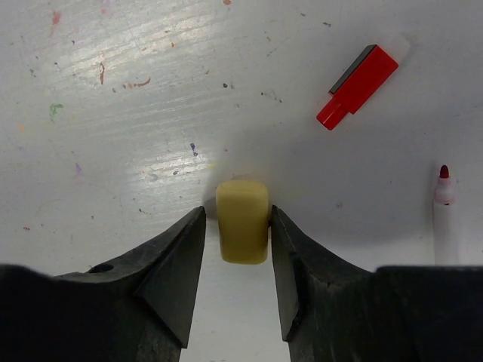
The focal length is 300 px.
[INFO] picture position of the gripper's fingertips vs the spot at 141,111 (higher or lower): lower
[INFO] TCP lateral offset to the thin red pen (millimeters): right: 98
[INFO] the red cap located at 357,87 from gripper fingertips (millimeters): 80
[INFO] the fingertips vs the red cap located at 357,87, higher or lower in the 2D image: lower
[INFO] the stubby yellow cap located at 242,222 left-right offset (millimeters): right: 3
